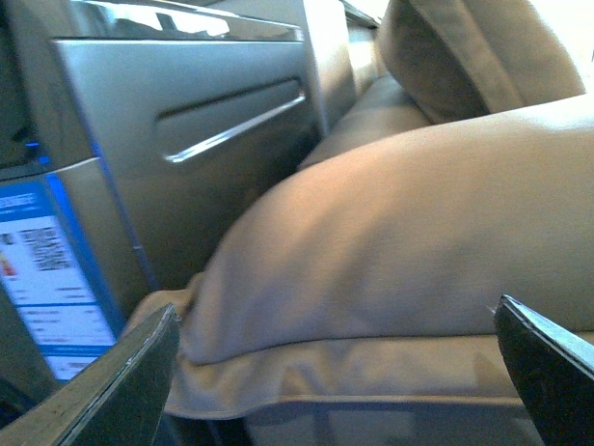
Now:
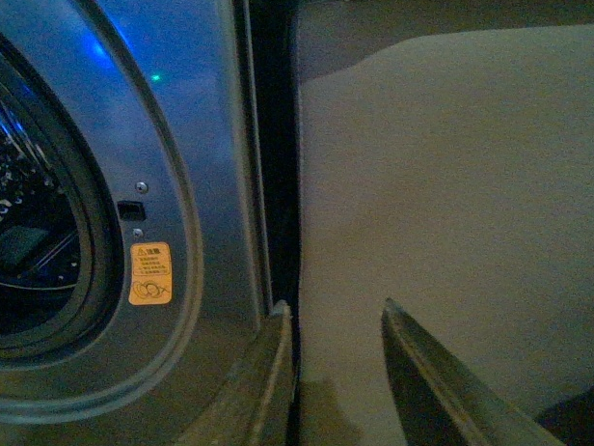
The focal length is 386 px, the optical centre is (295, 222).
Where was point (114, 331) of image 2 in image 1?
out of view
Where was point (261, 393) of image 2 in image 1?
on the gripper
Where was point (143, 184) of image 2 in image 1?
out of view
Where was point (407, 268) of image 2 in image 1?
out of view
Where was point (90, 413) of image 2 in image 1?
out of view
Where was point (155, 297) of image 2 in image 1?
out of view
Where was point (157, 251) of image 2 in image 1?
out of view
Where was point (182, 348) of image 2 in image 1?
out of view
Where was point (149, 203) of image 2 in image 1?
out of view
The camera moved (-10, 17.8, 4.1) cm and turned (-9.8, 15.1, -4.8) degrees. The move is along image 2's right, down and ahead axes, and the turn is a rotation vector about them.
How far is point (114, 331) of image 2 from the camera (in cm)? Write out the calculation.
Match in image 1: out of view, so can't triangulate
Depth: about 33.3 cm
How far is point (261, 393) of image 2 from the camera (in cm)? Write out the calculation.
Match in image 1: it moves with the camera, so can't triangulate
Depth: about 7.0 cm
